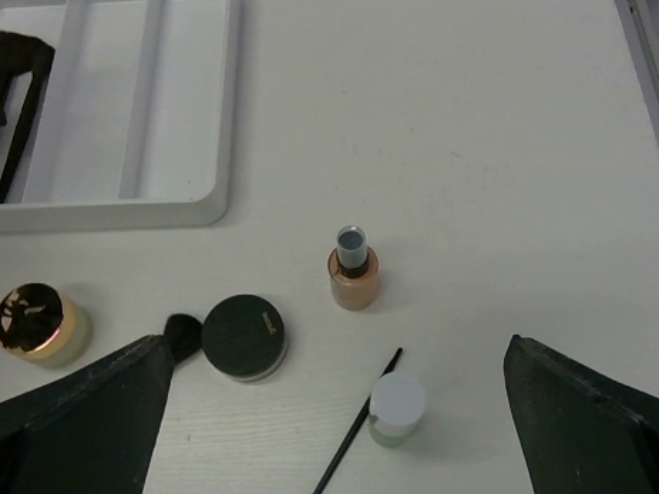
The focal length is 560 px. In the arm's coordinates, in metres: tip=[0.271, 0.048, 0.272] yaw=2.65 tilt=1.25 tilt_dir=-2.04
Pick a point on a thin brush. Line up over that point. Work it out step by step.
Thin brush: at (336, 456)
Spot straight below the gripper: (356, 445)
Gap right in the image ≈ -0.014 m
Gap up in the image ≈ -0.008 m
Image right, in the arm's axes = (cos(yaw), sin(yaw)) = (cos(2.65), sin(2.65)) = (-0.882, 0.472)
Image up, in the arm's axes = (-sin(yaw), cos(yaw)) = (-0.472, -0.882)
Move = gap right * image right + gap up * image up = -0.014 * (-0.882, 0.472) + (-0.008) * (-0.472, -0.882) = (0.016, 0.000) m
Goal = tip + move = (0.271, 0.048) + (0.016, 0.000) = (0.287, 0.048) m
Length of the move = sqrt(0.016^2 + 0.000^2) = 0.016 m
Lined up already (within 0.02 m)? 0.016 < 0.02, so yes
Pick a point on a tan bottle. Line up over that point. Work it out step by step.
Tan bottle: at (353, 265)
Spot straight below the gripper: (356, 445)
Gap right in the image ≈ 0.001 m
Gap up in the image ≈ 0.109 m
Image right, in the arm's axes = (cos(yaw), sin(yaw)) = (cos(2.65), sin(2.65)) = (-0.882, 0.472)
Image up, in the arm's axes = (-sin(yaw), cos(yaw)) = (-0.472, -0.882)
Move = gap right * image right + gap up * image up = 0.001 * (-0.882, 0.472) + 0.109 * (-0.472, -0.882) = (-0.052, -0.096) m
Goal = tip + move = (0.271, 0.048) + (-0.052, -0.096) = (0.219, -0.048) m
Length of the move = sqrt((-0.052)^2 + (-0.096)^2) = 0.109 m
Lined up already (within 0.02 m)? 0.109 >= 0.02, so no
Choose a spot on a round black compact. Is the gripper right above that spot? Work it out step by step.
Round black compact: at (245, 339)
Spot straight below the gripper: (356, 445)
Gap right in the image ≈ -0.081 m
Gap up in the image ≈ 0.072 m
Image right, in the arm's axes = (cos(yaw), sin(yaw)) = (cos(2.65), sin(2.65)) = (-0.882, 0.472)
Image up, in the arm's axes = (-sin(yaw), cos(yaw)) = (-0.472, -0.882)
Move = gap right * image right + gap up * image up = -0.081 * (-0.882, 0.472) + 0.072 * (-0.472, -0.882) = (0.037, -0.102) m
Goal = tip + move = (0.271, 0.048) + (0.037, -0.102) = (0.308, -0.054) m
Length of the move = sqrt(0.037^2 + (-0.102)^2) = 0.109 m
Lined up (within 0.02 m)? 0.109 >= 0.02, so no
